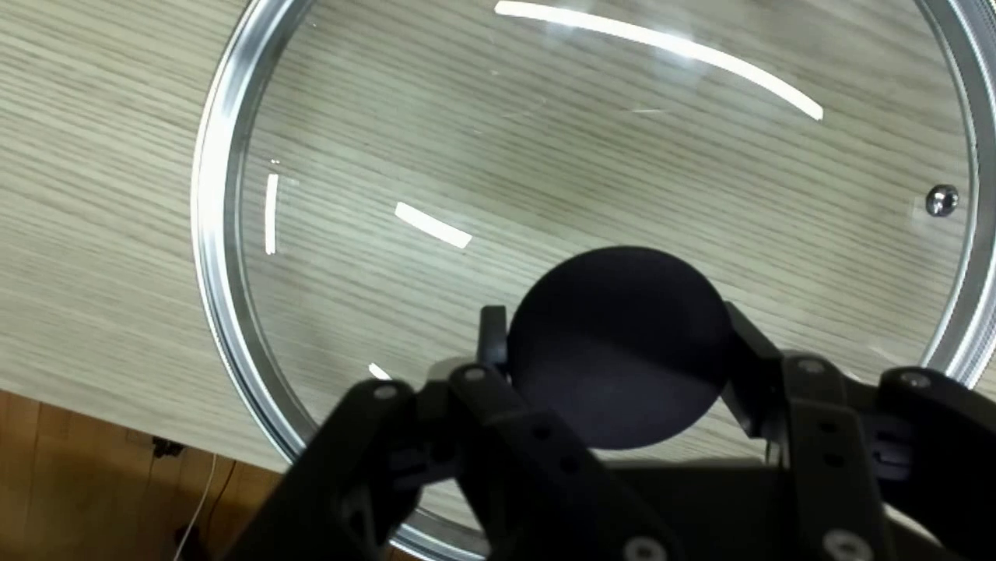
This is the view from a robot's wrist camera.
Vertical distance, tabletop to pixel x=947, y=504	13.8 centimeters
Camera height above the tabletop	22.7 centimeters
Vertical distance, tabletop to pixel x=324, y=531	16.4 centimeters
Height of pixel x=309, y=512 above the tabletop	16.0 centimeters
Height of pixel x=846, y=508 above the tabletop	16.6 centimeters
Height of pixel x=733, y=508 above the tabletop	15.9 centimeters
